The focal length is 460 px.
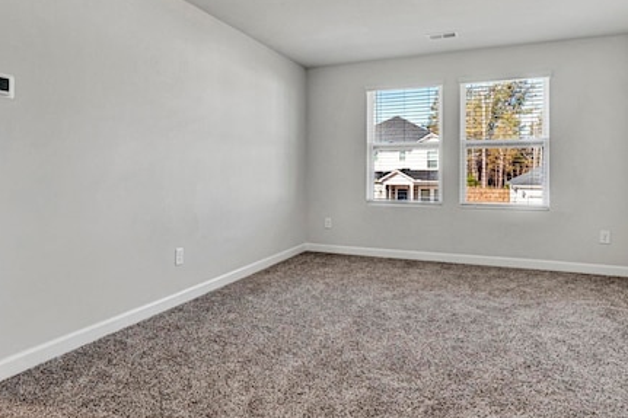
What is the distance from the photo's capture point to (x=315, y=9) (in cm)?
367

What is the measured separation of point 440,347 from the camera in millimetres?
2823

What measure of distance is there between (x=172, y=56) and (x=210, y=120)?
0.66 metres

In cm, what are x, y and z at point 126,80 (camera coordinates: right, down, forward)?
(-122, -83, 287)

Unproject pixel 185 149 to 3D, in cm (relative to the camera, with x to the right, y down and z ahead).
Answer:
(-100, -47, 350)

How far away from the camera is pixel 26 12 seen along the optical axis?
7.24ft

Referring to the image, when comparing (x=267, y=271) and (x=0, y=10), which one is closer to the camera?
(x=0, y=10)

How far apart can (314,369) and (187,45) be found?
8.27 ft

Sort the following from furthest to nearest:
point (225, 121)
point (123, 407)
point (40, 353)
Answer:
point (225, 121), point (40, 353), point (123, 407)

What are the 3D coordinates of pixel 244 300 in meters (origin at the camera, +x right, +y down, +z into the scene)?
(-0.56, 0.71, 3.66)

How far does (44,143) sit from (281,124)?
10.00 ft

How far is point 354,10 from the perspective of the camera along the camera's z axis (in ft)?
12.2

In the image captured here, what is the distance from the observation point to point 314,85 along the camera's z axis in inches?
225

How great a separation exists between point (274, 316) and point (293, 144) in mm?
2635

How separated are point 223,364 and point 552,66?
432 centimetres

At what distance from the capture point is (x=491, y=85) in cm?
504

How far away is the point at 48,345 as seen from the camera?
96.5 inches

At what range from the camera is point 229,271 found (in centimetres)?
419

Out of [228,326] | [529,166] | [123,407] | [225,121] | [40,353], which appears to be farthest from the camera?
[529,166]

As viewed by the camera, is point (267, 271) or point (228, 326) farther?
point (267, 271)

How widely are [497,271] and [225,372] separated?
341cm

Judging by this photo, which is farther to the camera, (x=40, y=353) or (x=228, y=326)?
(x=228, y=326)

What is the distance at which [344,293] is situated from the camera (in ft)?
13.0
